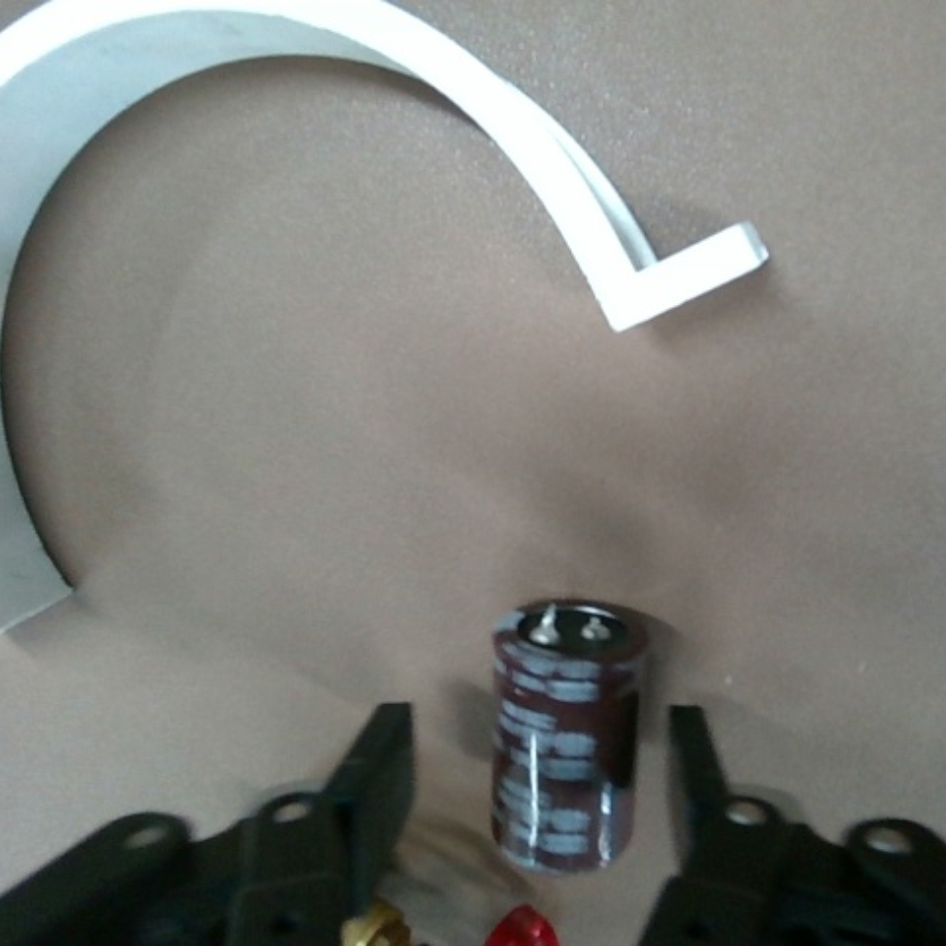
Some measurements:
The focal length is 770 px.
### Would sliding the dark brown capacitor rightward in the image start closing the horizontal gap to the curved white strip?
no

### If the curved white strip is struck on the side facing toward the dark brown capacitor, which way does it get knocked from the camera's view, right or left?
left

